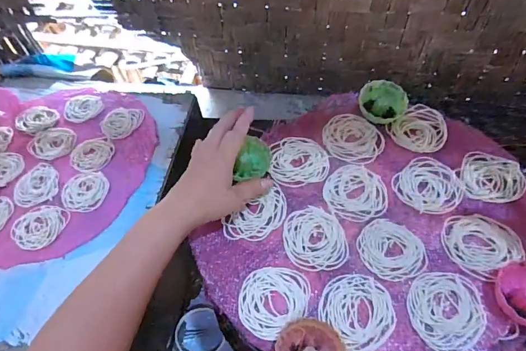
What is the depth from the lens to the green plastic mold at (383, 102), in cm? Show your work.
Opposite edges: (358, 102), (408, 102)
True span parallel to the image plane ≈ 6.7 cm
Apparent span = 408 − 358 = 50 px
Focal length ≈ 350 px
Distance = focal length × true span ÷ apparent span = 350 × 6.7 ÷ 50 = 46.9 cm
